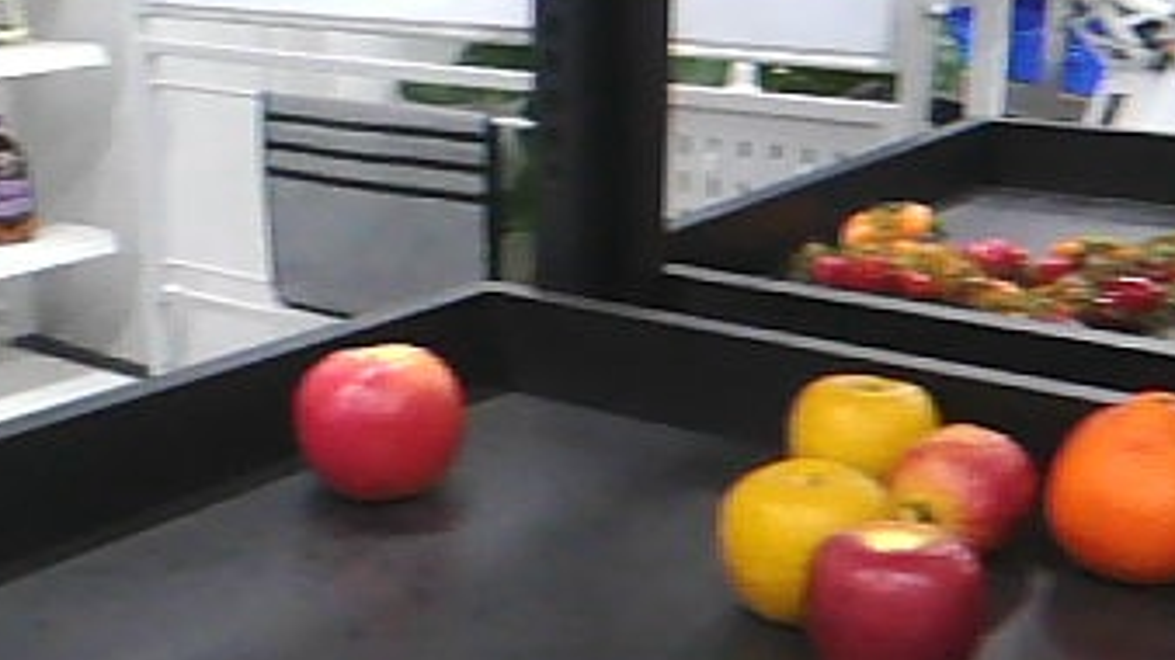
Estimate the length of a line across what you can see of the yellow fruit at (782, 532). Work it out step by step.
Real size ≈ 8.1 cm
Opposite edges: (735, 588), (841, 463)
Size in the image = √((841 − 735)² + (588 − 463)²) = 164 px
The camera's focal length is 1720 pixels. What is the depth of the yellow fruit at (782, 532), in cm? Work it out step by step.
Depth = focal length × real size ÷ size in the image = 1720 × 8.1 ÷ 164 = 85.0 cm
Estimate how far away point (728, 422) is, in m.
1.09
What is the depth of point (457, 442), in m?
0.99
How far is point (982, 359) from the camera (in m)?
1.08
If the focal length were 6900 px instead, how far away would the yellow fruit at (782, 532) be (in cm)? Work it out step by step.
Depth = focal length × real size ÷ size in the image = 6900 × 8.1 ÷ 164 = 340.8 cm
